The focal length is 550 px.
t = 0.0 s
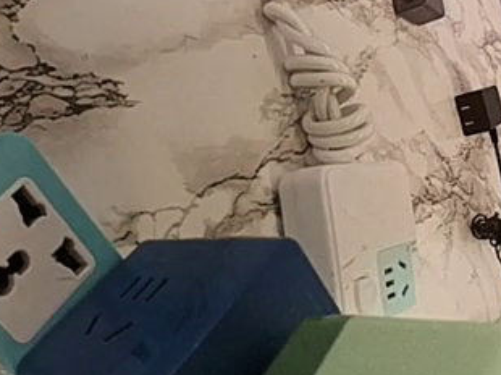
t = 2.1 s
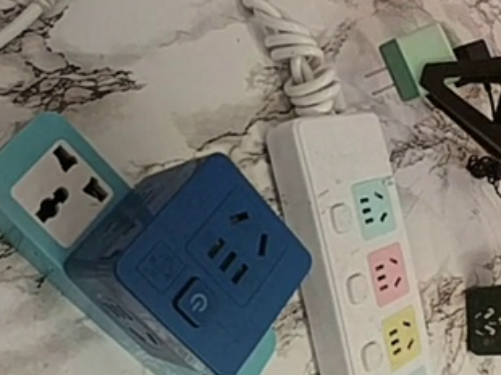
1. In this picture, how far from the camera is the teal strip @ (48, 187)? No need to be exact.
8 inches.
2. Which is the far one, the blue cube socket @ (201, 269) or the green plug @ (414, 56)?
The green plug.
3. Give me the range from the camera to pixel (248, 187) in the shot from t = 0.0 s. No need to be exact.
10 inches.
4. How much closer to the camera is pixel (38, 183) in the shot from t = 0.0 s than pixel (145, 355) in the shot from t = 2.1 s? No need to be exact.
3 inches.
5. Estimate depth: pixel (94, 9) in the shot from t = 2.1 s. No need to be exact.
11 inches.
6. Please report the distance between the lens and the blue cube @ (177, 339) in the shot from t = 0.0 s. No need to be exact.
4 inches.
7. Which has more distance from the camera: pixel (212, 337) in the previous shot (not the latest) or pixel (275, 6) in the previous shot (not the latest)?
Pixel (275, 6) in the previous shot (not the latest).
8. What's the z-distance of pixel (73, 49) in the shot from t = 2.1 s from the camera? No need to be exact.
10 inches.
